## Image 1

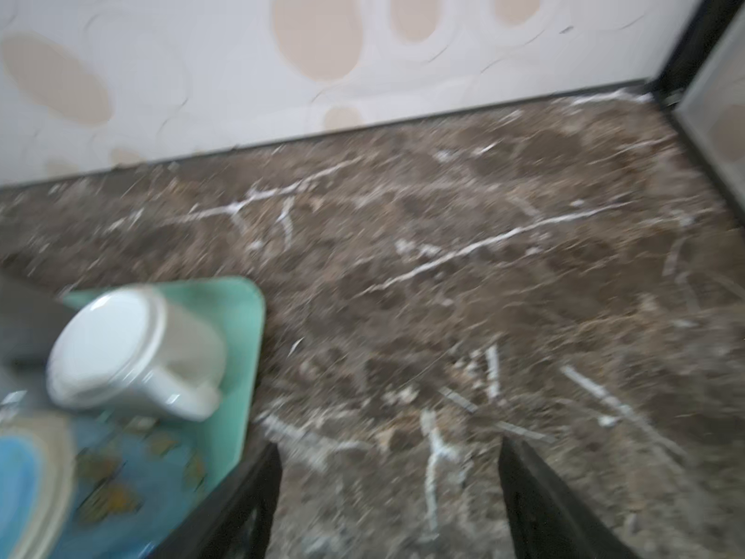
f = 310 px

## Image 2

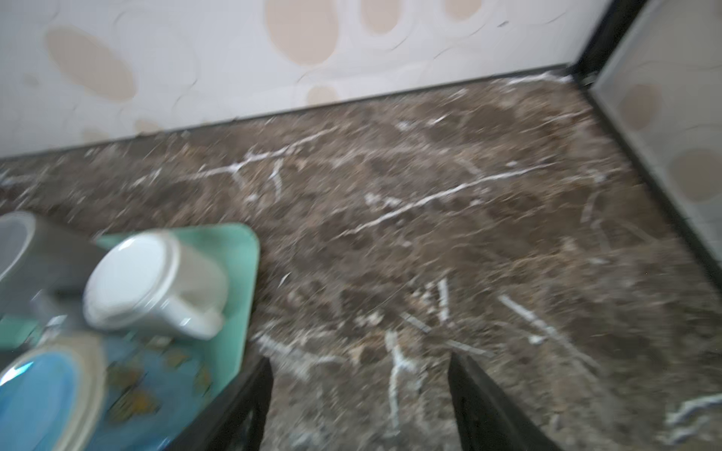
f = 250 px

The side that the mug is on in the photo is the left.
